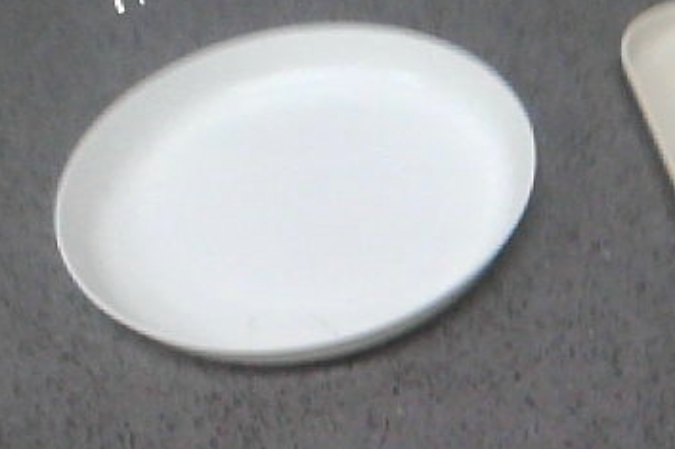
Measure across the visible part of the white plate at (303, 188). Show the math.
Physical size ≈ 18.1 cm
Edge pixels: (59, 237), (535, 151)
Size in pixels = √((535 − 59)² + (237 − 151)²) = 484 px
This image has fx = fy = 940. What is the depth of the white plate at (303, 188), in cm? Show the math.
Depth = focal length × physical size / size in pixels = 940 × 18.1 / 484 = 35.2 cm
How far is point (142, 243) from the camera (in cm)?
36.8
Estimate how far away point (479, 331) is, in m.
0.327
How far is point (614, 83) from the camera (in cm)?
40.2
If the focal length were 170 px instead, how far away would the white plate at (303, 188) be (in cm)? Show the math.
Depth = focal length × physical size / size in pixels = 170 × 18.1 / 484 = 6.4 cm
